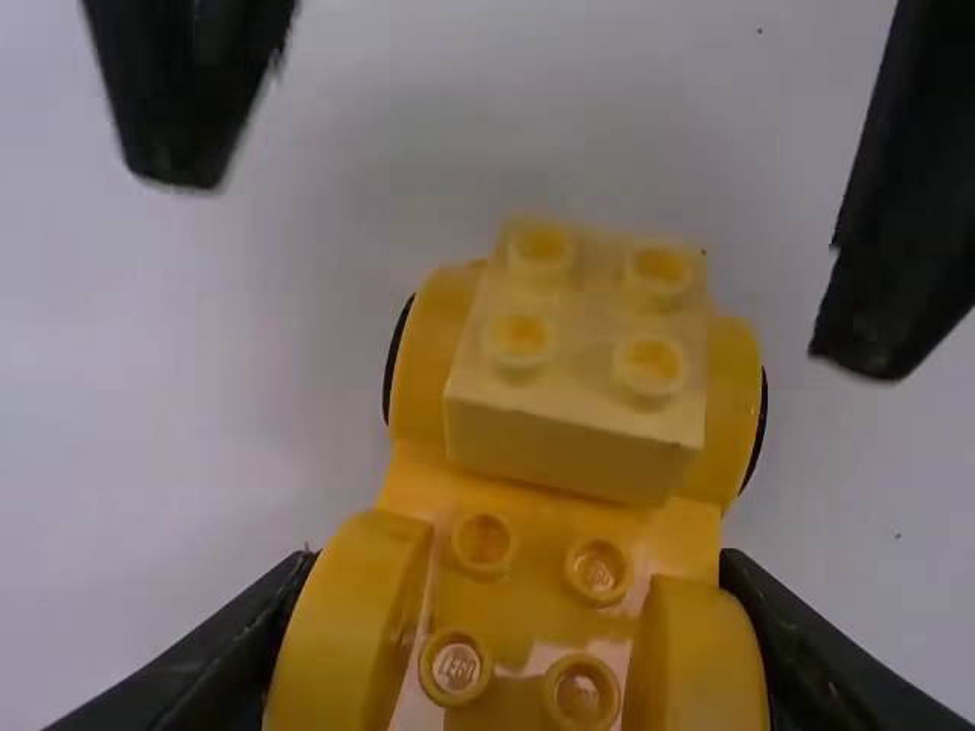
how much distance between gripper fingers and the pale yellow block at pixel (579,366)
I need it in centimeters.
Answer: Roughly 4.2 cm.
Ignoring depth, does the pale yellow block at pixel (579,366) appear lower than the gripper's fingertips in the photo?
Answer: No.
